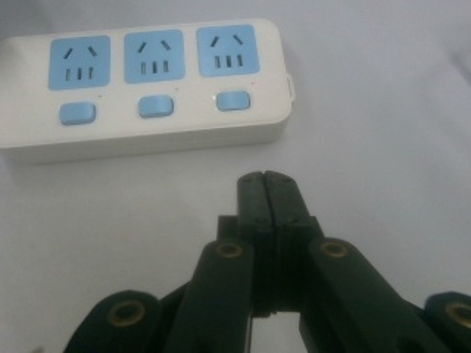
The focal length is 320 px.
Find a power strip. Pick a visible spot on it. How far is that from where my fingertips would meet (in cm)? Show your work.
Where the fingertips would meet: pixel (260, 195), depth: about 11.2 cm
Power strip: pixel (119, 91), depth: about 17.5 cm
Forward = object depth - fingertip depth = 17.5 - 11.2 = 6.3 cm
Right of the fingertips: about -7.2 cm
Down from the fingertips: about -5.3 cm
Distance = sqrt(forward^2 + right^2 + down^2) = sqrt(6.3^2 + (-7.2)^2 + (-5.3)^2) = 10.9 cm
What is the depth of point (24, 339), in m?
0.17
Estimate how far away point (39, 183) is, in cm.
18.9
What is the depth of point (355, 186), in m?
0.19
